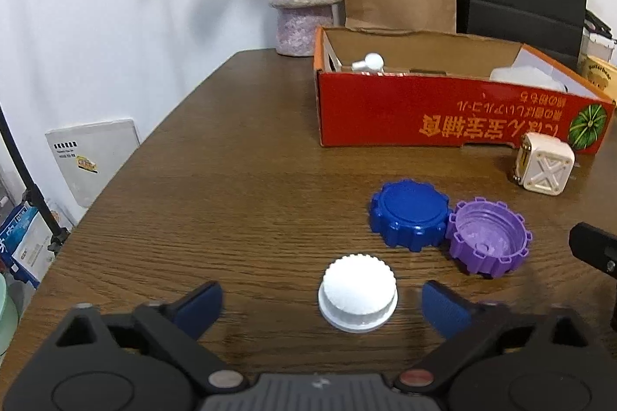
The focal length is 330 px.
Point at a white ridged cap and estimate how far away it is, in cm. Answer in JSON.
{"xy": [358, 294], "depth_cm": 14.9}
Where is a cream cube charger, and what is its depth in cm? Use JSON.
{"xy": [543, 169], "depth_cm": 21.6}
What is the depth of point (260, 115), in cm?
34.5
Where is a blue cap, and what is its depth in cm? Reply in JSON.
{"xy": [409, 215], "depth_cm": 19.0}
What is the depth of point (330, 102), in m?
0.253
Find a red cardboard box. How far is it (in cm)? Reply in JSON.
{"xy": [455, 115], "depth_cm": 25.8}
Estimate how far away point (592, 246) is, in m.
0.117
